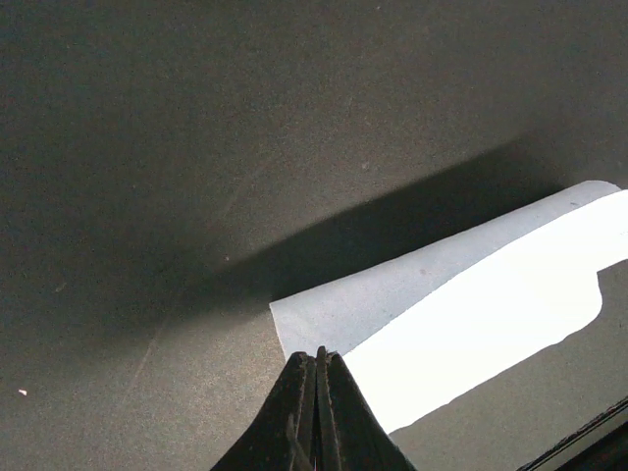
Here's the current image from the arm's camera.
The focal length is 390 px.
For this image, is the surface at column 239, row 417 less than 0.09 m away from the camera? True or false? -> false
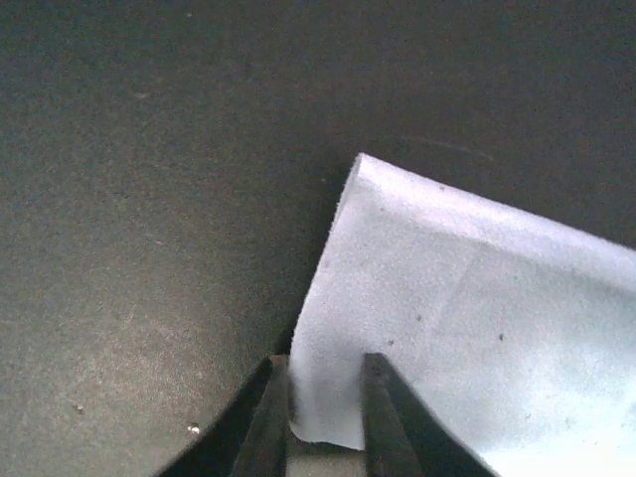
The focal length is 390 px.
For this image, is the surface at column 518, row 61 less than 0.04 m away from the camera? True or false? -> false
